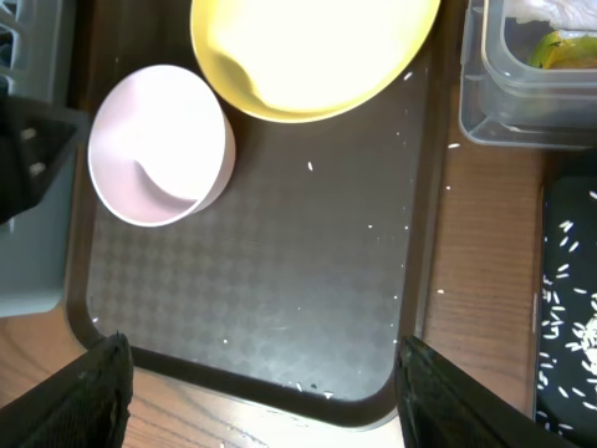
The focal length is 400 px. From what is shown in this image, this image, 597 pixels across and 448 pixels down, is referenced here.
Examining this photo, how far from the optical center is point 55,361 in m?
0.366

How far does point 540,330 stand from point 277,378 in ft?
0.585

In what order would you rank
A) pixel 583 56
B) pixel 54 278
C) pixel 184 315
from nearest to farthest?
1. pixel 583 56
2. pixel 184 315
3. pixel 54 278

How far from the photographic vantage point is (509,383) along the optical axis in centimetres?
27.1

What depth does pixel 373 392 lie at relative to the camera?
29.0 cm

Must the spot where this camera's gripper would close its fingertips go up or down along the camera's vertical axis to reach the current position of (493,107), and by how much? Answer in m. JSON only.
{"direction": "up", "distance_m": 0.106}

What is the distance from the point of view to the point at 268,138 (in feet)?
1.036

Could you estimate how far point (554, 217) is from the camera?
264 millimetres

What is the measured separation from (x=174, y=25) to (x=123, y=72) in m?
0.063

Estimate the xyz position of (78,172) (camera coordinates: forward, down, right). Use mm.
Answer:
(359, -48, -206)

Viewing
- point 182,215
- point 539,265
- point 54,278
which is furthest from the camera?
point 54,278

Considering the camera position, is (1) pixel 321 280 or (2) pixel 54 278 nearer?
(1) pixel 321 280

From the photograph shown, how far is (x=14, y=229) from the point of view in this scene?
1.029 feet

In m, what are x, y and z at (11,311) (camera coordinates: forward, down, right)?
(0.326, 0.076, -0.249)

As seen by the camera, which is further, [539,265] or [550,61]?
[539,265]

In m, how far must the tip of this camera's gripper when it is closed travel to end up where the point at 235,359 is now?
0.237

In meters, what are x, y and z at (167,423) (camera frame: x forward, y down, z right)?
(0.332, 0.170, -0.112)

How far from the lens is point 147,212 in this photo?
31.7 centimetres

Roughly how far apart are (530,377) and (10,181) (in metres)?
0.329

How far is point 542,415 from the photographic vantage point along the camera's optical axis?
260 millimetres

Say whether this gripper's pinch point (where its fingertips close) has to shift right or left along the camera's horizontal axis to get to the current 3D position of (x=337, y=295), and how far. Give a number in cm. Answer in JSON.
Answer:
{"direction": "right", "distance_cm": 3.7}

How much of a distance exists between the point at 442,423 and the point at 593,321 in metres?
0.233

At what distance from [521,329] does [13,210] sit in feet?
1.025

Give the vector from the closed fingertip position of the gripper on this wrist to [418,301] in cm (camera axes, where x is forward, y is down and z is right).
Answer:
(19.0, 1.9, 9.1)

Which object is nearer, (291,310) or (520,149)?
(520,149)

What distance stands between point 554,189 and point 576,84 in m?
0.105

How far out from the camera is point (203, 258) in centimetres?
32.7
